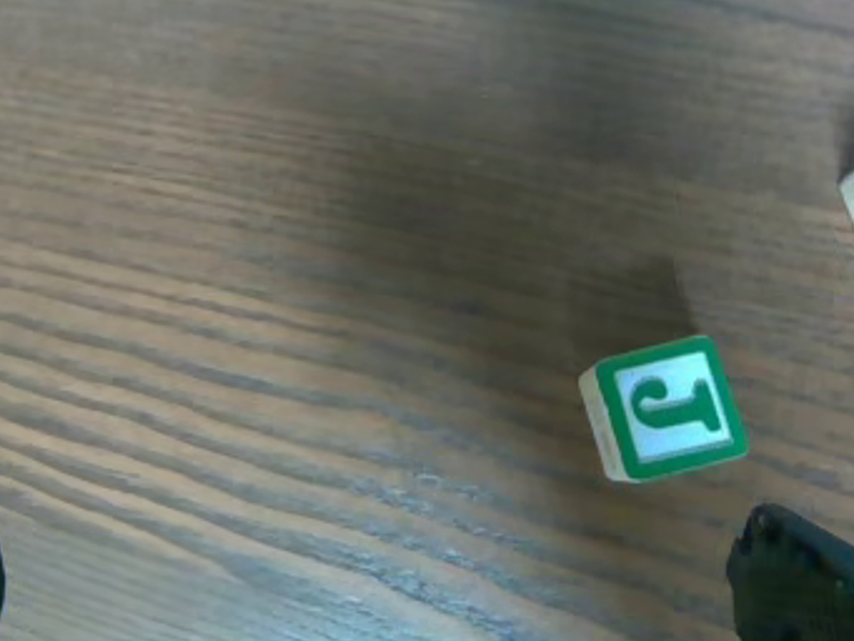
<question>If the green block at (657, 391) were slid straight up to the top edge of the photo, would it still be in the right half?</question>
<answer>yes</answer>
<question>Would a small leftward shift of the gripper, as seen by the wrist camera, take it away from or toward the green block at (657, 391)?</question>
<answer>away from</answer>
